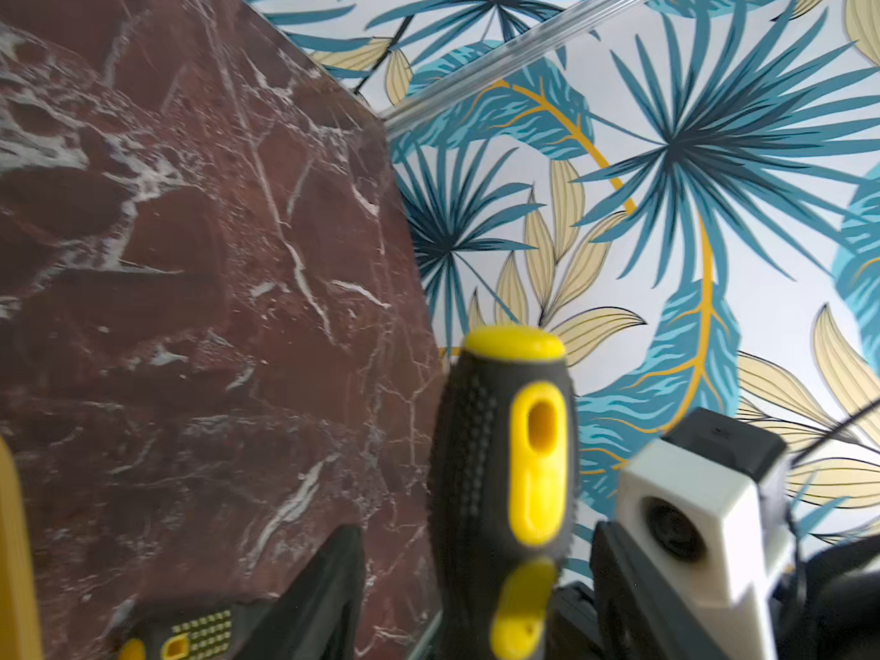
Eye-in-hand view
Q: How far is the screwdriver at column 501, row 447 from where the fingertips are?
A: Approximately 44 millimeters.
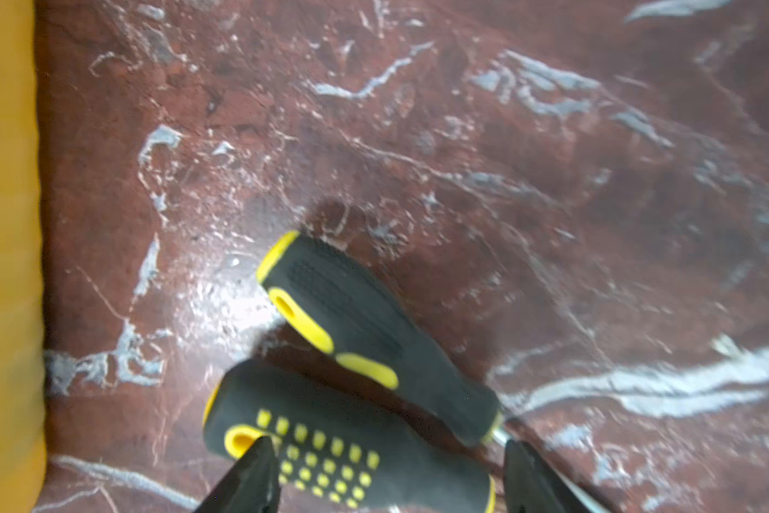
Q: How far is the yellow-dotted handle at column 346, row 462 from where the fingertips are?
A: Approximately 20 millimeters.
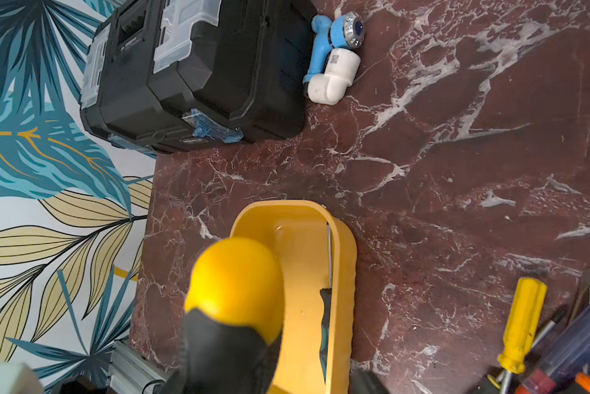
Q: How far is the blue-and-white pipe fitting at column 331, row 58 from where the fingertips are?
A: Approximately 368 millimeters.
